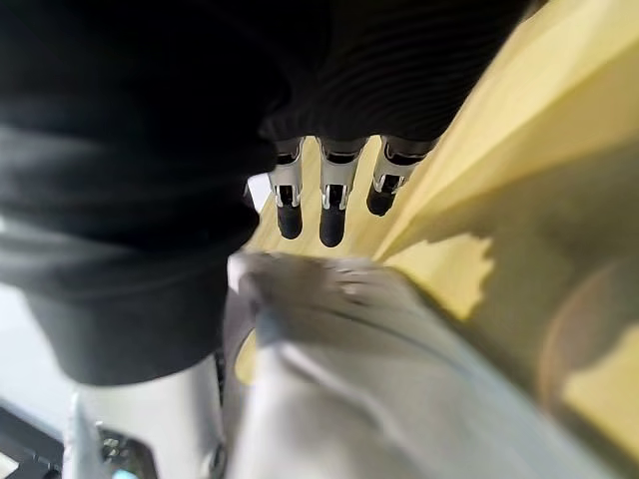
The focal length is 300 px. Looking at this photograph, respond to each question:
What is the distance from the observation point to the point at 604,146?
6.3cm

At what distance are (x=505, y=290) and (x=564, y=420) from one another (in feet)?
0.098

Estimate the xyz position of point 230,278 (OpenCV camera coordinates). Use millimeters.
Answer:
(-30, 10, 107)

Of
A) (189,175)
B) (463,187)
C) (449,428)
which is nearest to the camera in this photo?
(189,175)

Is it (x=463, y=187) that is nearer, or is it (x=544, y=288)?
(x=544, y=288)

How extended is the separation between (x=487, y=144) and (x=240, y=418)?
4.33 inches

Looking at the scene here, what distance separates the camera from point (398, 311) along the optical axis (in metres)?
0.095

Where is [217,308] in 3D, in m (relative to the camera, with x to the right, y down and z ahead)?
(-0.019, 0.011, 0.060)

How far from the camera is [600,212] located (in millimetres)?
62

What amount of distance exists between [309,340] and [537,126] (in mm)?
82

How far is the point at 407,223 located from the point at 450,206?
3.7 centimetres

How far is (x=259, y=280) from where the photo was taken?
105 millimetres

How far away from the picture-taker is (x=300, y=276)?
11.0cm

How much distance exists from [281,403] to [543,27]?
129 millimetres

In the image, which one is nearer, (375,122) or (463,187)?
(375,122)

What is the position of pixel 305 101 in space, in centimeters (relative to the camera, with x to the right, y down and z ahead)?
(-0.2, -3.0, 5.9)

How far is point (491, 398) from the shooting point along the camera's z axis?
0.075 metres

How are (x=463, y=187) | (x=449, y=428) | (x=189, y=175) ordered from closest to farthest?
(x=189, y=175) < (x=449, y=428) < (x=463, y=187)

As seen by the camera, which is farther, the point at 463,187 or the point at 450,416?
the point at 463,187

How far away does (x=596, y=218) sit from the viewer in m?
0.062

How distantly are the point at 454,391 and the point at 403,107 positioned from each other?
69mm

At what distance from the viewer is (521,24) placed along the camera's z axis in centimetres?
9.8

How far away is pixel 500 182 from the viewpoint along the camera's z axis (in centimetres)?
8.4
